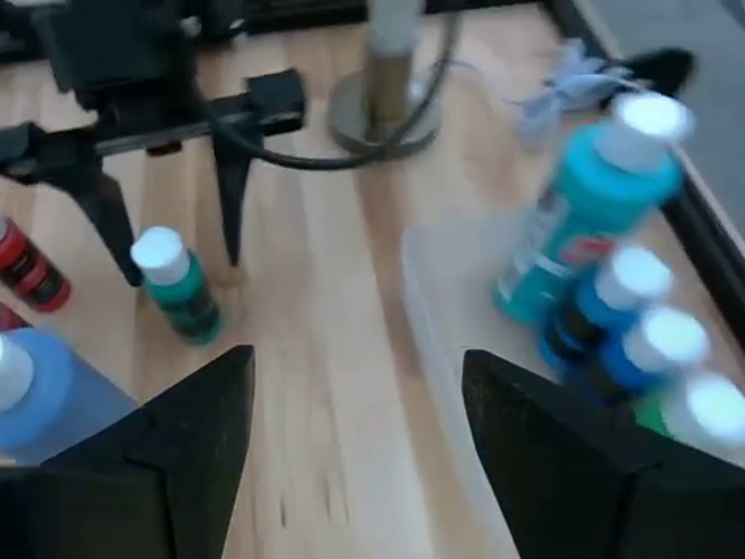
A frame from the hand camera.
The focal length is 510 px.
- Which side of the teal bottle seen at [166, 261] needs a block so the light-blue bottle seen at [618, 173] can't slide sideways into it, left or right, from the camera's view?
- right
- If someone blew on the light-blue bottle seen at [618, 173] from the side facing the middle of the photo, which way would it drift in the image, right or left?
- right
- Counting pixel rows from the top of the image, which of the light-blue bottle seen at [618, 173] or the teal bottle seen at [166, 261] has the higher row index?
- the teal bottle
- Right or left: which direction should I push the teal bottle seen at [166, 261] to close its gap with the photo's centre line?
- right
